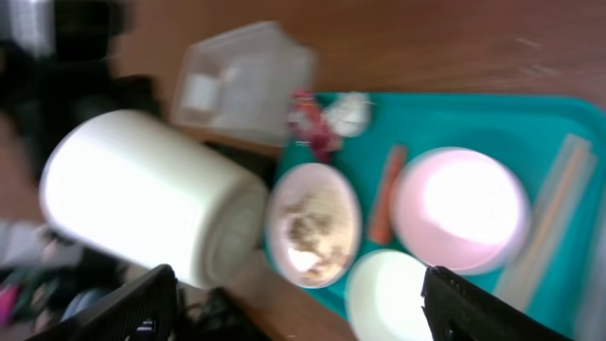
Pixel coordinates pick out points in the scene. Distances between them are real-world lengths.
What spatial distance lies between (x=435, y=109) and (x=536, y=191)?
0.463 feet

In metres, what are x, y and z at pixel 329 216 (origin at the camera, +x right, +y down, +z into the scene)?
(0.044, 0.070, 0.454)

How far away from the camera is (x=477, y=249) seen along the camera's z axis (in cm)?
28.7

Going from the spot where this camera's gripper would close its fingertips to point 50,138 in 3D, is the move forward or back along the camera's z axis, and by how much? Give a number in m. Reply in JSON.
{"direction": "forward", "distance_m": 0.098}

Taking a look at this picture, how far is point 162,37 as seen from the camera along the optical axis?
88.9 centimetres

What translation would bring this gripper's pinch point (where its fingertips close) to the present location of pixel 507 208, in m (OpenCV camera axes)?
(0.185, 0.001, 0.177)

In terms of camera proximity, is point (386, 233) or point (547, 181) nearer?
point (547, 181)

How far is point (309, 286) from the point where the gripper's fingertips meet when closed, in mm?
386

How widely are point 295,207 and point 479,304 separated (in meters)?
0.447

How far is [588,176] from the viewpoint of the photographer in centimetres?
26.5

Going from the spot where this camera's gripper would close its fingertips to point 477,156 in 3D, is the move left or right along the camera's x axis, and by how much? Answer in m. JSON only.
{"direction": "right", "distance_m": 0.168}

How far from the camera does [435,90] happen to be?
38.5 cm

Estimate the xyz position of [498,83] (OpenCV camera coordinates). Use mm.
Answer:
(217, -93, 334)

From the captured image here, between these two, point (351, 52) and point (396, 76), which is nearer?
point (396, 76)

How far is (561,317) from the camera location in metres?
0.262

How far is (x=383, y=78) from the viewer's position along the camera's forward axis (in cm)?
44.5

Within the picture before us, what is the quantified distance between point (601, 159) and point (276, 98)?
1.317 feet

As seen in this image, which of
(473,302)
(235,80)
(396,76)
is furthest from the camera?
(235,80)

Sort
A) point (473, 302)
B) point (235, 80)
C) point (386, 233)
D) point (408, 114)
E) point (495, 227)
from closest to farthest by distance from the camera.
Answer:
point (473, 302) < point (495, 227) < point (386, 233) < point (408, 114) < point (235, 80)

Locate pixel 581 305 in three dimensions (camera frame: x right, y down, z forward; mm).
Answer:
(235, 114, 255)

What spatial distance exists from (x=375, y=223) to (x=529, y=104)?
204 millimetres

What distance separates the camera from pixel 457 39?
375mm

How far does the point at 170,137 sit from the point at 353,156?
317 millimetres

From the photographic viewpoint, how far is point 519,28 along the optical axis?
1.076ft

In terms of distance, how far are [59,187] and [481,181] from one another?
330mm

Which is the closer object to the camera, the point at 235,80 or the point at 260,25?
the point at 260,25

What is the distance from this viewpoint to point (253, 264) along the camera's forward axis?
582mm
